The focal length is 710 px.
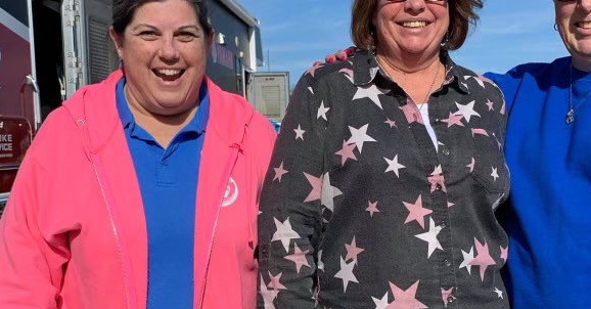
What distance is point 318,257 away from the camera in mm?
1922

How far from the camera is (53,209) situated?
1934 millimetres

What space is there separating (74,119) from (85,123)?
4 cm

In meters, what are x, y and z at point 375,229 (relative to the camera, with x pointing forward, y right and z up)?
(1.85, 0.21, -0.20)

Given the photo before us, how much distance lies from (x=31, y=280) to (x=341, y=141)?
0.88m

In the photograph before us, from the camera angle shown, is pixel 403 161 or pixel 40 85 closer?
pixel 403 161

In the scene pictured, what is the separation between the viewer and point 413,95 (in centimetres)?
203

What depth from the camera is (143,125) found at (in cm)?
208

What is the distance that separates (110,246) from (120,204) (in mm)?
112

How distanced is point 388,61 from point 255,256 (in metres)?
0.69

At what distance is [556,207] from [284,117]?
80cm

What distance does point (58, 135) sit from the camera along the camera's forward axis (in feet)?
6.56

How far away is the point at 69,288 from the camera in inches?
78.9

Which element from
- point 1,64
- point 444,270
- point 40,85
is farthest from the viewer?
point 40,85

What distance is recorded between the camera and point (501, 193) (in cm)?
197

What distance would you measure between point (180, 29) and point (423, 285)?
3.21ft

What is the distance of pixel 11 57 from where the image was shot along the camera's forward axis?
3708mm

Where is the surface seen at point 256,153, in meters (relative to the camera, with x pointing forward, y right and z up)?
(2.13, -0.11, 0.00)

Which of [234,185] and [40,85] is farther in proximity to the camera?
[40,85]

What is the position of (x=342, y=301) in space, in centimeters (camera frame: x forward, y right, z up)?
(188, 12, -39)

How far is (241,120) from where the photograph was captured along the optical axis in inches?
85.1

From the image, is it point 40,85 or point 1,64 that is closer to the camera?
point 1,64

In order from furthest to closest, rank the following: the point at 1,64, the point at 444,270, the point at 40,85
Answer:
the point at 40,85
the point at 1,64
the point at 444,270
